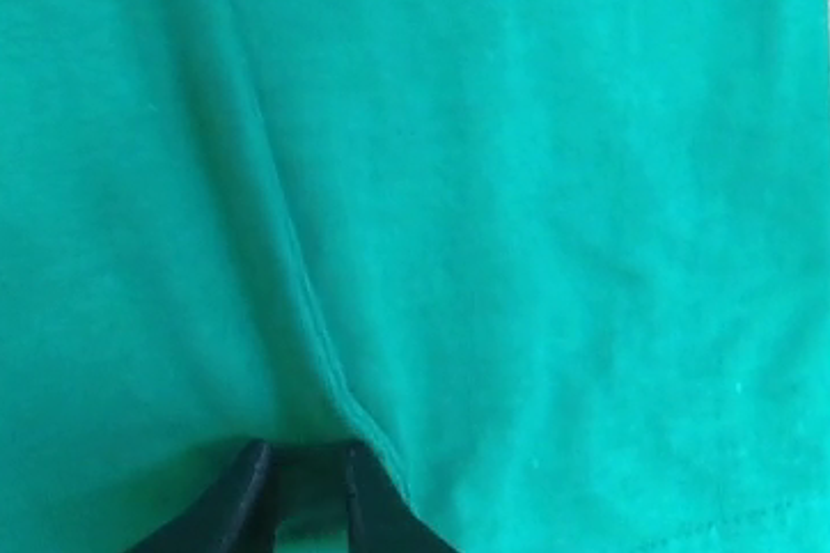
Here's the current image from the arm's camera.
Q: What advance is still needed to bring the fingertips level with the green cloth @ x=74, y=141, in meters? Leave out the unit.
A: 0.020
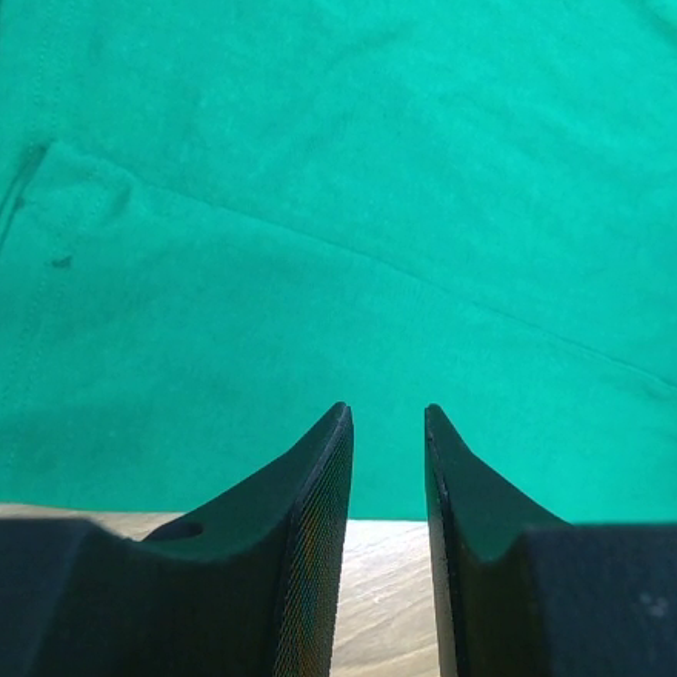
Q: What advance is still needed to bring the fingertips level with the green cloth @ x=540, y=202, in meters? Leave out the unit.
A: 0.184
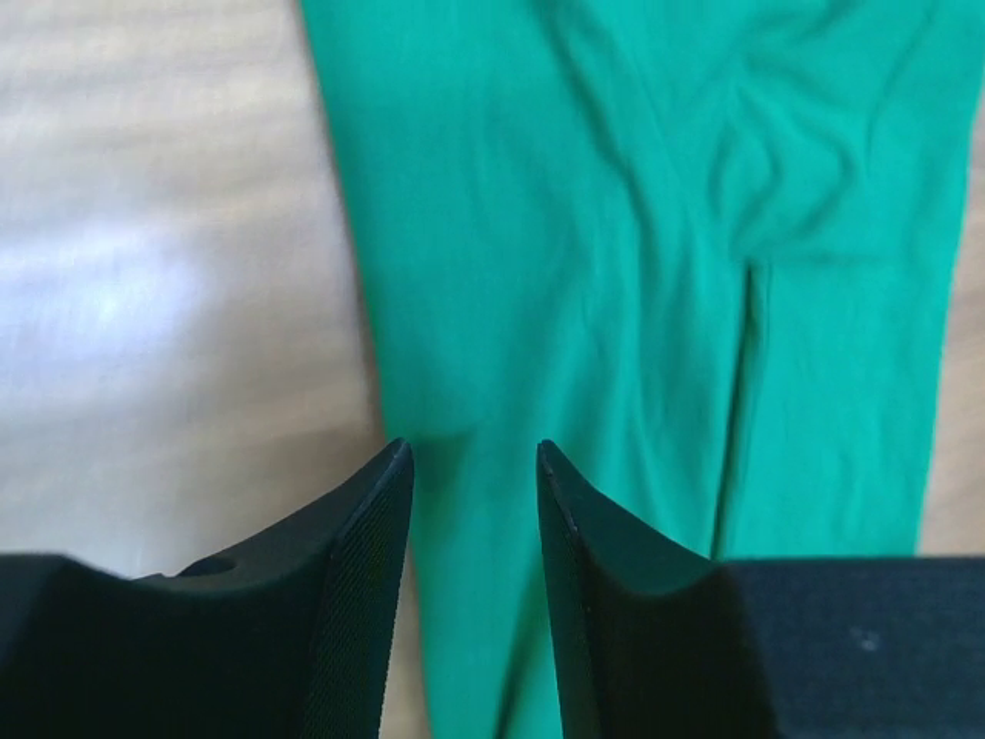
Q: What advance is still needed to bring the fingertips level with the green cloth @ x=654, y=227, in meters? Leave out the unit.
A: 0.069
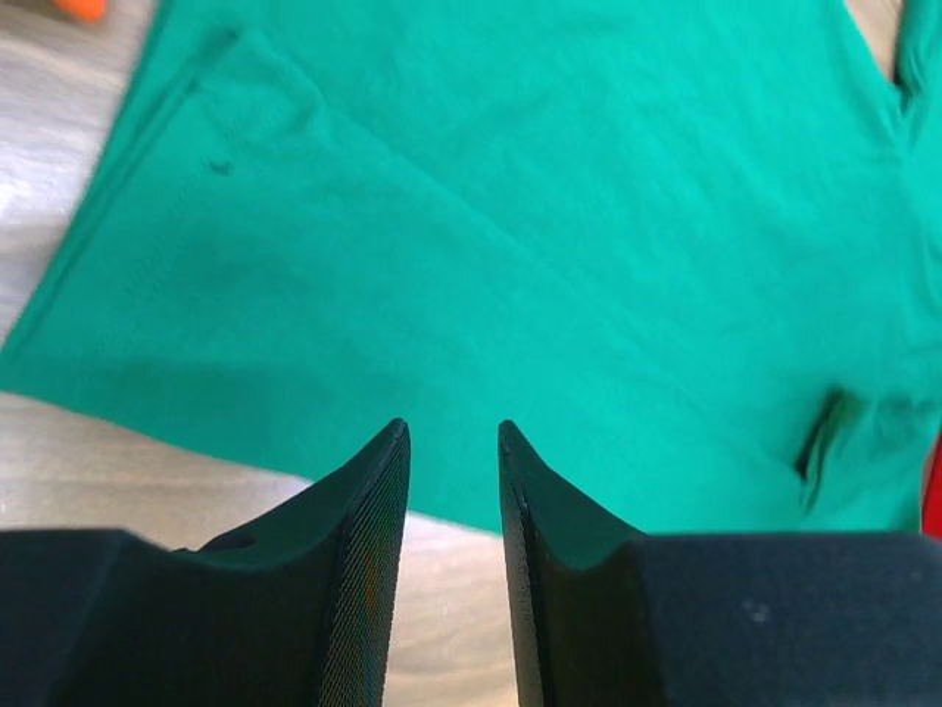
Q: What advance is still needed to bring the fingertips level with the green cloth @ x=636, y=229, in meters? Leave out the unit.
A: 0.140
